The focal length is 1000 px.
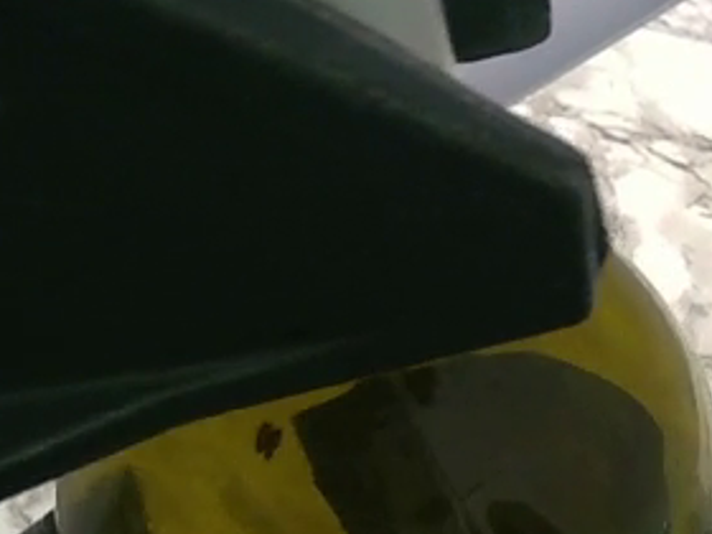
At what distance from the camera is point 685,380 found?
0.354ft

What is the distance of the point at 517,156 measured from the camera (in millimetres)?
62

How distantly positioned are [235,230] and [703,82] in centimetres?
56.4

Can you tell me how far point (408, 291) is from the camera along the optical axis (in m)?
0.066

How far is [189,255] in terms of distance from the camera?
0.208 ft

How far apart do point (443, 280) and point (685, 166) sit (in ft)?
1.647

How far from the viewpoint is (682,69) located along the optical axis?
58.8cm

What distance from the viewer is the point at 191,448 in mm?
96

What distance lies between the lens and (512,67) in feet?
2.117

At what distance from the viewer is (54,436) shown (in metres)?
0.068

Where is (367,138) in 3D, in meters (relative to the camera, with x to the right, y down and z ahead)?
(0.001, -0.007, 0.059)

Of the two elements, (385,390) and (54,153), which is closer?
(54,153)

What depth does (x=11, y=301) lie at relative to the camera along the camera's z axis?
0.065 meters

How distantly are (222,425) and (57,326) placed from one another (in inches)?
1.25

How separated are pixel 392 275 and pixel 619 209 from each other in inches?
18.96

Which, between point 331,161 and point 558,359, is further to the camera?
point 558,359

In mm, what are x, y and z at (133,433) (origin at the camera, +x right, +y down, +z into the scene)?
(-15, 12, 70)

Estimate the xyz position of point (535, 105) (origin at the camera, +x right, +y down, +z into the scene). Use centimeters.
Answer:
(10.9, -9.6, 60.5)

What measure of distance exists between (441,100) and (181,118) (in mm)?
15
